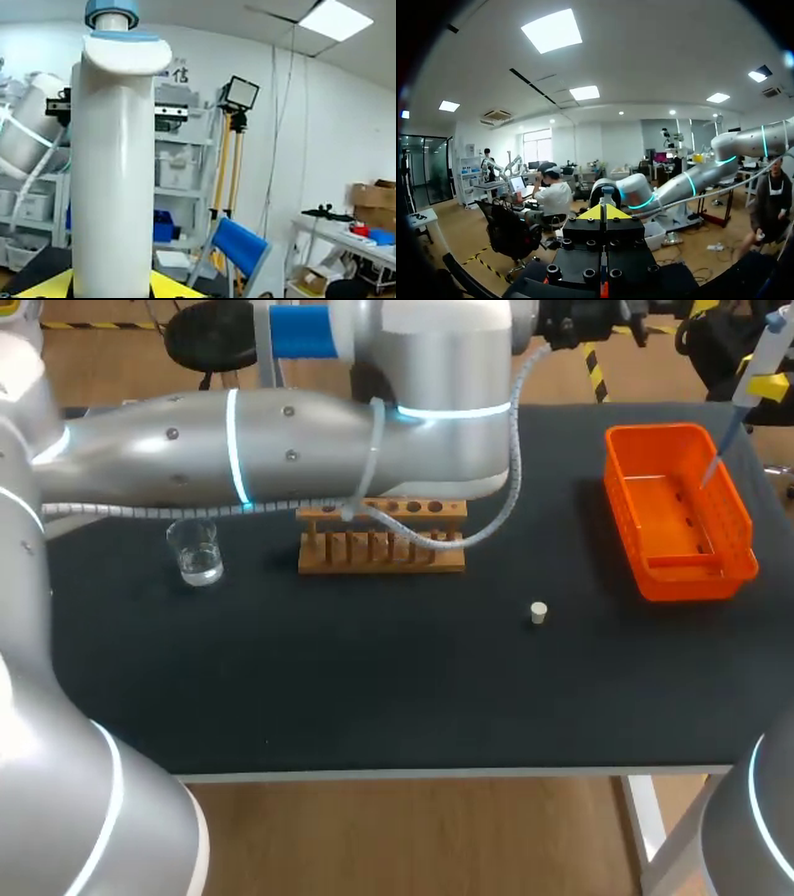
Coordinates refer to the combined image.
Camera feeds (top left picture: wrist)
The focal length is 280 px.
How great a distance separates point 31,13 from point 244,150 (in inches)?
105.90

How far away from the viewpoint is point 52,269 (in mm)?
752

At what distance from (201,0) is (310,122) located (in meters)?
1.796

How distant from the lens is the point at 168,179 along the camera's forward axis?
2.161m

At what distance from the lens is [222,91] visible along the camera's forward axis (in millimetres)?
2197

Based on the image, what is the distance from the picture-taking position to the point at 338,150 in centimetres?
324.6

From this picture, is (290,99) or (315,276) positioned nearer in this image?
(315,276)

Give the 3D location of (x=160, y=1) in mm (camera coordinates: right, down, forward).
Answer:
(-264, -1386, 2400)

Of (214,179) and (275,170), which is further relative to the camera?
(275,170)

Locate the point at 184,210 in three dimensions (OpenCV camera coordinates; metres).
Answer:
(-0.121, 0.598, 2.732)

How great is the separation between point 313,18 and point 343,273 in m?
2.520

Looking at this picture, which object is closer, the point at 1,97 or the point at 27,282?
the point at 27,282

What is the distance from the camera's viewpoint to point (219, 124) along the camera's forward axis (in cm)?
239.8

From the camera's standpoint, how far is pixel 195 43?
2.890m

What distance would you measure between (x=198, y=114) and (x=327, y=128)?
6.158 feet

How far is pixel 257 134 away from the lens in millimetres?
2972

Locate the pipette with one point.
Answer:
(110, 234)

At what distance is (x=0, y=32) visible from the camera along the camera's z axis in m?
2.408
